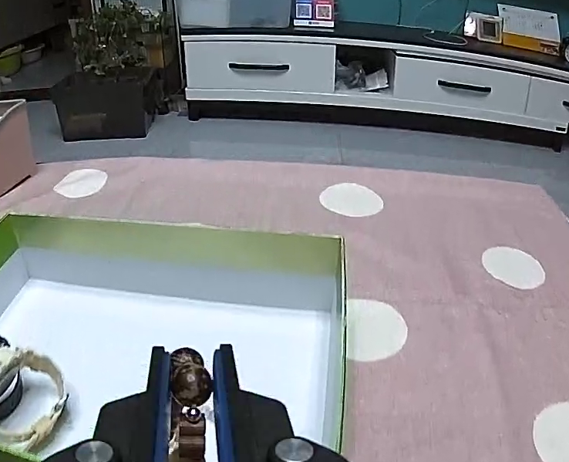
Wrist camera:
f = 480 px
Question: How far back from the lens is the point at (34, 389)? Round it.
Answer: Estimated at 0.28 metres.

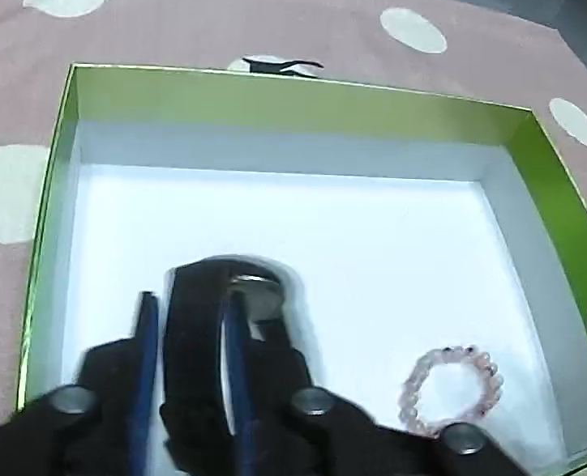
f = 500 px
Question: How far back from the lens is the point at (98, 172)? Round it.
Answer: Estimated at 0.26 metres.

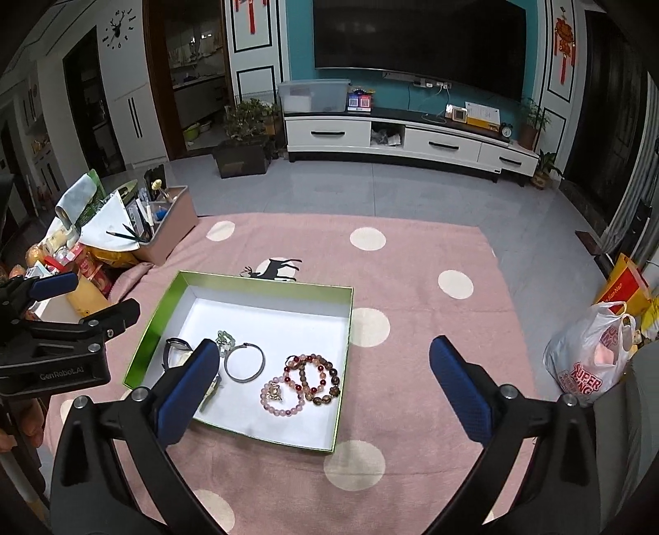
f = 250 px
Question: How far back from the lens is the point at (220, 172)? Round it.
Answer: Estimated at 1.67 metres.

